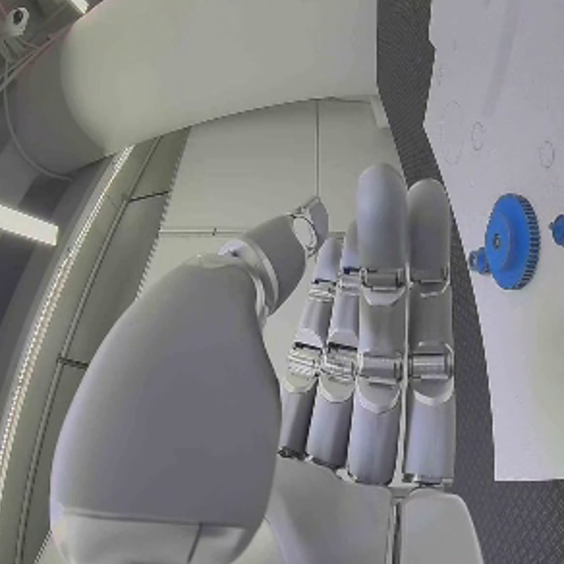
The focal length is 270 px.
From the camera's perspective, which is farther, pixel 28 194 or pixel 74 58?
pixel 28 194

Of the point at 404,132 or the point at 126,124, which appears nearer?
the point at 404,132

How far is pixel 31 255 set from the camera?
1.15 m

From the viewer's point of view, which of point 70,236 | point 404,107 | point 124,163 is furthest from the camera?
point 124,163

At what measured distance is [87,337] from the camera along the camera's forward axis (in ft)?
4.08

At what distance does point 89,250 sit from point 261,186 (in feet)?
3.70

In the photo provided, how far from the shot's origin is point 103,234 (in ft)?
4.88

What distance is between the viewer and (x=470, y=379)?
10.35 inches

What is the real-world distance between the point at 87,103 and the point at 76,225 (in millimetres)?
558

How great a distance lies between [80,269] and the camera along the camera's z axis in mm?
1312

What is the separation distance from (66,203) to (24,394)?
3.173 ft

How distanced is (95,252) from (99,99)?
2.521ft

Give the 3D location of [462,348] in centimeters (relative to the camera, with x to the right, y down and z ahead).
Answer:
(22.8, 6.2, 28.6)

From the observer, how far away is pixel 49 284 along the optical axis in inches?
41.81

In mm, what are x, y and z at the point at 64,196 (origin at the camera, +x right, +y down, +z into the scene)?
(-1414, -487, 1339)

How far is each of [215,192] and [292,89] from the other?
564mm

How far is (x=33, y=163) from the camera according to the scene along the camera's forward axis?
1233 mm

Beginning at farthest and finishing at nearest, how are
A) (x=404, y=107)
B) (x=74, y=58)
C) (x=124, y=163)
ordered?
(x=124, y=163)
(x=74, y=58)
(x=404, y=107)

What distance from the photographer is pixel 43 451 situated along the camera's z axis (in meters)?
0.94

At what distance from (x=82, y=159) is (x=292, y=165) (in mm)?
1345

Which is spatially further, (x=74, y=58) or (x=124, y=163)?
(x=124, y=163)

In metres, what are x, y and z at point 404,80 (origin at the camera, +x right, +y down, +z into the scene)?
(0.234, -0.304, 0.420)

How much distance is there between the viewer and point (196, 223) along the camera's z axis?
3.978 feet
